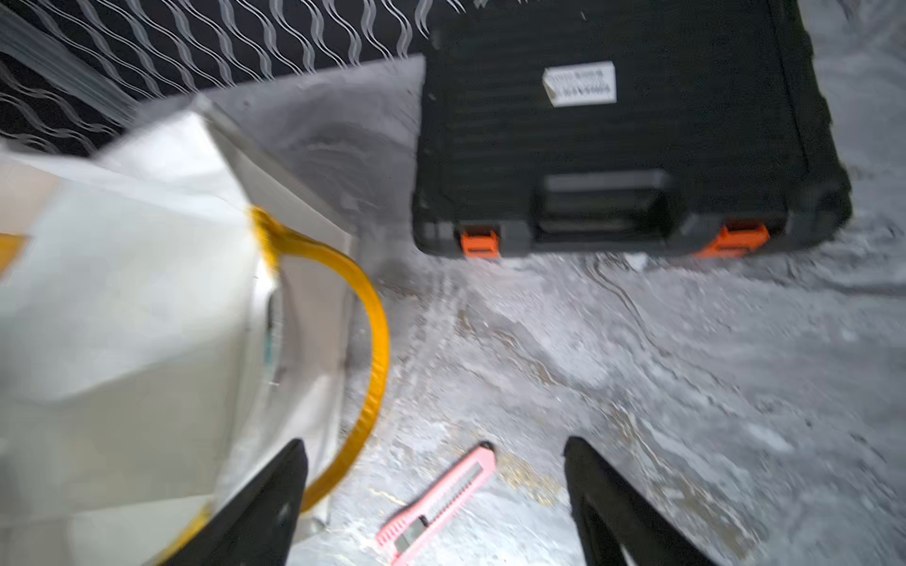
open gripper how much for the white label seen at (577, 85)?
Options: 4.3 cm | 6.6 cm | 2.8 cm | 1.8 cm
4.3 cm
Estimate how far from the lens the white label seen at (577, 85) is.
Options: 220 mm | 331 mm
331 mm
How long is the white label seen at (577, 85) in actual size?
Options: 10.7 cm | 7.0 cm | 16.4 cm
7.0 cm
